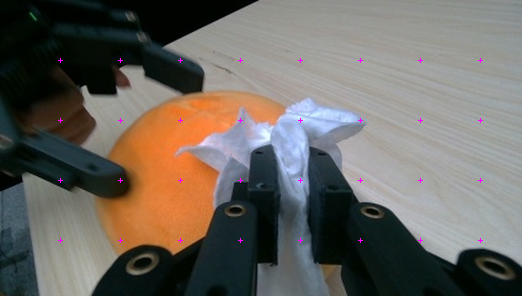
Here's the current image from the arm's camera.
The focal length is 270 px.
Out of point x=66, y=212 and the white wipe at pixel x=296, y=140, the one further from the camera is point x=66, y=212.
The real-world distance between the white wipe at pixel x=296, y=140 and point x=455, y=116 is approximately 20 centimetres.
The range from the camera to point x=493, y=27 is 31 centimetres.
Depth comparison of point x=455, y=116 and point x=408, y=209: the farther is point x=455, y=116.
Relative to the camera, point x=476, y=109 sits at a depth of 23 centimetres.
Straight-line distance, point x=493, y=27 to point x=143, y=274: 43 centimetres.
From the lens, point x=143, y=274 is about 5 centimetres away.
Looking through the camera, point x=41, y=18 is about 14 centimetres away.
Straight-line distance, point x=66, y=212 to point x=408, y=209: 28 centimetres.
